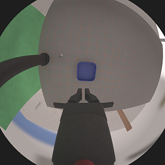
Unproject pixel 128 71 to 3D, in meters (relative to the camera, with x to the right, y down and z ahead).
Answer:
(0.351, -0.087, 0.351)

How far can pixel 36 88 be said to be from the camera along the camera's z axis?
2.182 ft

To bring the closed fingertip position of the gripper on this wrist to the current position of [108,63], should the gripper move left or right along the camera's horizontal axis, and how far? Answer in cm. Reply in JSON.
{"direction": "right", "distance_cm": 16.6}

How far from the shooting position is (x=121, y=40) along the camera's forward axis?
266 mm

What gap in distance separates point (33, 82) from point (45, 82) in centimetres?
44.5

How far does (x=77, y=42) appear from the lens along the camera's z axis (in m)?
0.287

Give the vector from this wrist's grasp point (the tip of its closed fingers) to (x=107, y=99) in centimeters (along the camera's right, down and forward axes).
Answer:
(20.3, 11.5, 29.2)

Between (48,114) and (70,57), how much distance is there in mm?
2636

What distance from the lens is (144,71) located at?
343 millimetres

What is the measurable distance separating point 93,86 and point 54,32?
0.461 m

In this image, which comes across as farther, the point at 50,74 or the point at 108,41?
the point at 50,74

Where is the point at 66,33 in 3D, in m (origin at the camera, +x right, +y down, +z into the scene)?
(-0.100, -0.301, 0.258)

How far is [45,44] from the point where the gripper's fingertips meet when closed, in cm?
39.5

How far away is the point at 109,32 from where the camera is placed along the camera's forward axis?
25.0cm

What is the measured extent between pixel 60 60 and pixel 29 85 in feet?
1.957

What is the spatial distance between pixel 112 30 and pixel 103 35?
88 mm

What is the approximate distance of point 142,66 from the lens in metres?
0.324

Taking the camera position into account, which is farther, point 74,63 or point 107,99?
point 107,99

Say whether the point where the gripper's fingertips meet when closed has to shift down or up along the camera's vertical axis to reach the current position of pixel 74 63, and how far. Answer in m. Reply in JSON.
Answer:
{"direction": "up", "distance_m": 0.137}

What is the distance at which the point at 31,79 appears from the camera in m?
0.567

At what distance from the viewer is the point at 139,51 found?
275mm

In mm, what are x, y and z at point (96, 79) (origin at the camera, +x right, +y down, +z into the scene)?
(93, -17, 380)

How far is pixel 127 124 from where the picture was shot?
0.607m

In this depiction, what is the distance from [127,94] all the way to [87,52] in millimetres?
506
